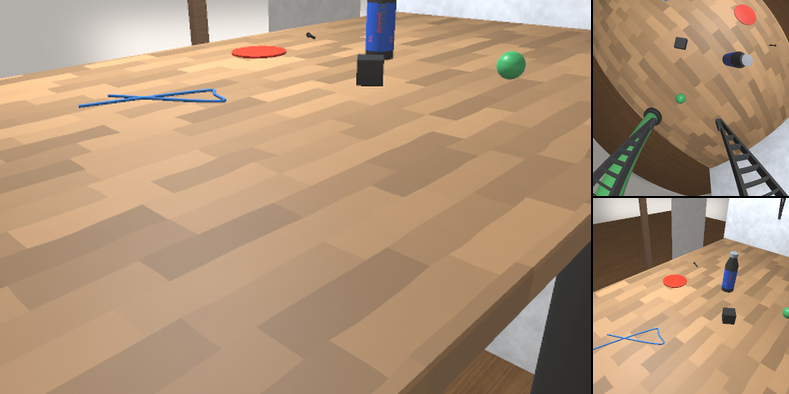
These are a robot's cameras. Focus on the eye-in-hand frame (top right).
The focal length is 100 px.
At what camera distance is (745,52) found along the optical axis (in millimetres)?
324

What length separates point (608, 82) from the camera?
141.4 centimetres

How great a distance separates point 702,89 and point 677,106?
0.128 m

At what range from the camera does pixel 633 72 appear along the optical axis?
15.00 inches

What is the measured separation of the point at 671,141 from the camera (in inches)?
20.03

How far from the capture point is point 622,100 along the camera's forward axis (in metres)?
1.529

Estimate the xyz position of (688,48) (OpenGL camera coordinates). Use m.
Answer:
(-0.012, 0.181, -0.337)

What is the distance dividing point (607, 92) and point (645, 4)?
74.90 inches

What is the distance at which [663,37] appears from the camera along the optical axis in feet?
1.065

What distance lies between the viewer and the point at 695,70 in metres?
0.366

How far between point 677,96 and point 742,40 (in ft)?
1.109

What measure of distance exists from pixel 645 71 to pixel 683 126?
11.84 inches

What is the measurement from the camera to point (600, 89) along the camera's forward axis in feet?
4.875

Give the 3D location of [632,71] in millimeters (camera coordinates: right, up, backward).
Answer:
(-260, 113, -380)

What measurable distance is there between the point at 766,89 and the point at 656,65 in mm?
491

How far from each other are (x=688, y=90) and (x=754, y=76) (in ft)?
0.920

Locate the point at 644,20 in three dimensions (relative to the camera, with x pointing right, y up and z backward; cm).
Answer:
(-19.5, 31.4, -29.7)

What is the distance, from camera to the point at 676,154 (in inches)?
76.04
